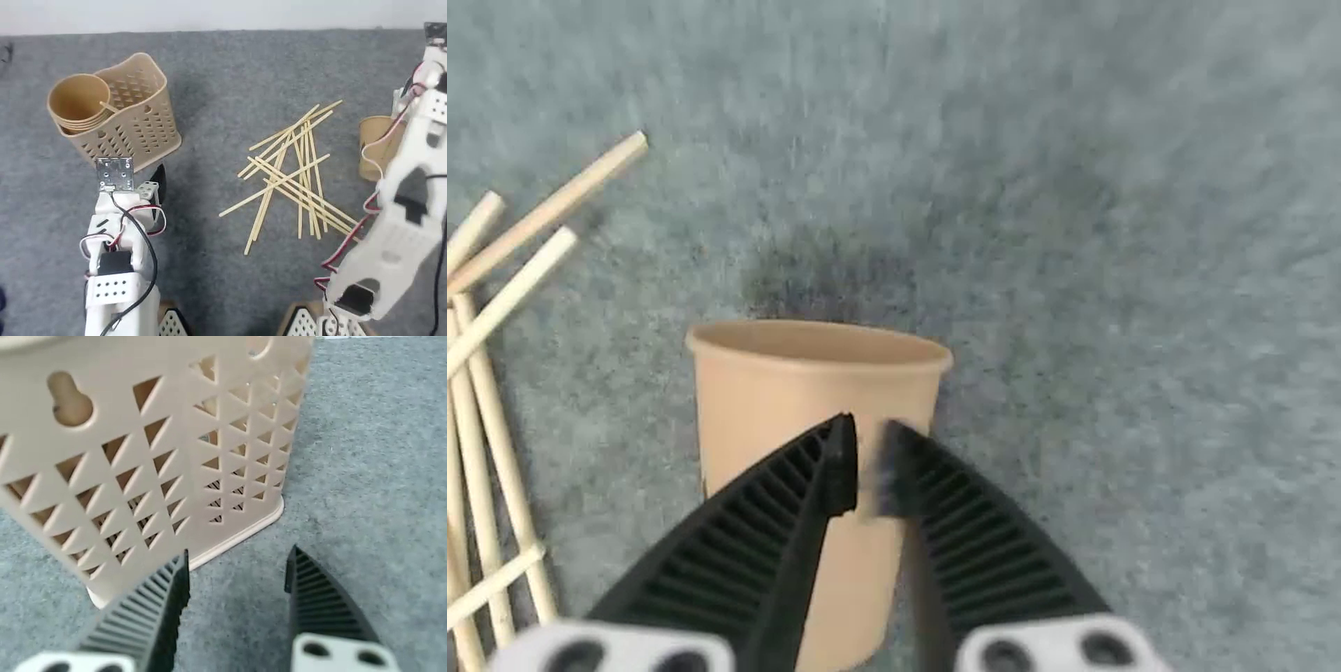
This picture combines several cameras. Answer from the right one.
Please report the distance between the lens and point (796, 198). (in centimetres) Tell me briefly.
The estimated depth of point (796, 198) from the camera is 22.2 centimetres.
i need the depth for point (1214, 489)
(in centimetres) Tell me briefly.
Point (1214, 489) has a depth from the camera of 23.2 centimetres.
For this image, determine the depth of point (969, 222). (in centimetres) Tell me briefly.
The distance from the camera to point (969, 222) is 22.5 centimetres.
Point (548, 546) is how far from the camera in centimetres? Tell me briefly.
From where the picture was taken, point (548, 546) is about 21.7 centimetres away.
For this image, is point (963, 308) less than 10 centimetres away from the camera? Answer yes or no.
No.
camera to point (646, 537) distance pls
(in centimetres) Tell me briefly.
Relative to the camera, point (646, 537) sits at a depth of 21.9 centimetres.
